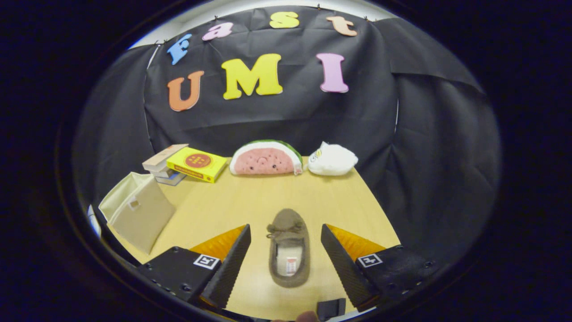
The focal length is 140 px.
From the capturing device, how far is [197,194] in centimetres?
45.0

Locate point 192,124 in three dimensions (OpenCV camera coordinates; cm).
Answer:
(-66.2, -30.0, 78.0)

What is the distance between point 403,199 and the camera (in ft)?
2.142

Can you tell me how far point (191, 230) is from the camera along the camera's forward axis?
279mm

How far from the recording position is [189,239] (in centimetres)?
24.8

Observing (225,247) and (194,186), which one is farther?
(194,186)

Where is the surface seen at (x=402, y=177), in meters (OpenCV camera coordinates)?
(0.696, 0.101, 0.682)

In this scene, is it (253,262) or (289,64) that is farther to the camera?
(289,64)

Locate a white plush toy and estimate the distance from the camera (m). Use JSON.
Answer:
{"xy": [333, 159], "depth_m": 0.524}

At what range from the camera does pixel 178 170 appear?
499 mm

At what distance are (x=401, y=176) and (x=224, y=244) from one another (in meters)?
0.963

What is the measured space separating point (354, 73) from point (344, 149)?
577 millimetres

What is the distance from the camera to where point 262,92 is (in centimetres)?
71.3

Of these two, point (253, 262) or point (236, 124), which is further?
point (236, 124)

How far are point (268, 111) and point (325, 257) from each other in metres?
0.804

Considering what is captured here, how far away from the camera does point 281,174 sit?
62.3 centimetres

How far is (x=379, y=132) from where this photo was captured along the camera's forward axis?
77.5 cm

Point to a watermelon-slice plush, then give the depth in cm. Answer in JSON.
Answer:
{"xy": [266, 158], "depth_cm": 55.6}

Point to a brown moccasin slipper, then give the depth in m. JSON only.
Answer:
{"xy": [288, 248], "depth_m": 0.251}

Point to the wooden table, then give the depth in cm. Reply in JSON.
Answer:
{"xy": [250, 201], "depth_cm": 43.8}

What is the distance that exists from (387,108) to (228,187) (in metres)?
1.019

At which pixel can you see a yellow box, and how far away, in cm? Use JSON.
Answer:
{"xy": [196, 164], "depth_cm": 54.8}
